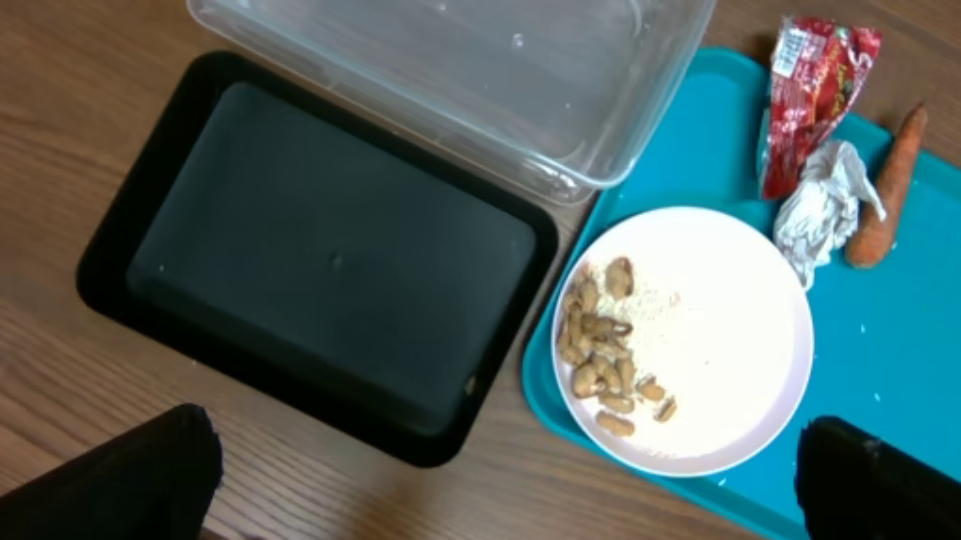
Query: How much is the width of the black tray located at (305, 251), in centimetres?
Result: 19.8 centimetres
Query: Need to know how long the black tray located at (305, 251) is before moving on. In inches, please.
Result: 11.1 inches
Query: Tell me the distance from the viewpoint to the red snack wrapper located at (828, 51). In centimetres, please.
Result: 42.3 centimetres
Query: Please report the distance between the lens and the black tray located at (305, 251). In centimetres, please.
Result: 42.8 centimetres
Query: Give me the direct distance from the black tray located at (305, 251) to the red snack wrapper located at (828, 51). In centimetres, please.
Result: 39.1 centimetres
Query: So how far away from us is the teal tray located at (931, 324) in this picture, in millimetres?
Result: 459 millimetres
